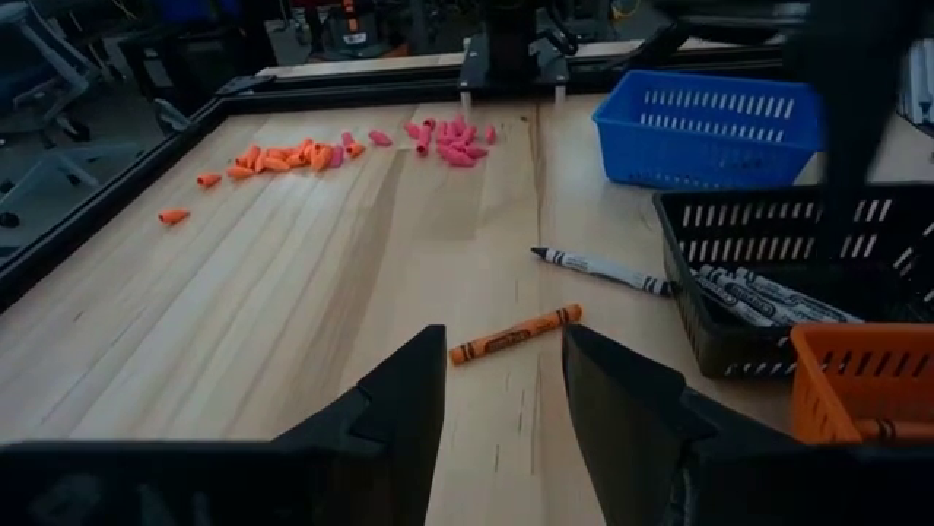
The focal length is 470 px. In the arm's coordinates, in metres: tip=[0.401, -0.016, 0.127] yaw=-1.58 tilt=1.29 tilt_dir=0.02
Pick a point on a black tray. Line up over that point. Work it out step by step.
Black tray: at (788, 278)
Where the gripper would land: below the image
Error right in the image ~ 0.174 m
Error up in the image ~ 0.153 m
Image right, in the arm's axes = (cos(yaw), sin(yaw)) = (cos(-1.58), sin(-1.58)) = (-0.009, -1.000)
Image up, in the arm's axes = (-sin(yaw), cos(yaw)) = (1.000, -0.009)
Move = error right * image right + error up * image up = 0.174 * (-0.009, -1.000) + 0.153 * (1.000, -0.009) = (0.151, -0.175) m
Goal = tip + move = (0.401, -0.016) + (0.151, -0.175) = (0.552, -0.191) m
Distance to move = sqrt(0.151**2 + (-0.175)**2) = 0.231 m
Already lined up (within 0.02 m)? 0.231 >= 0.02, so no
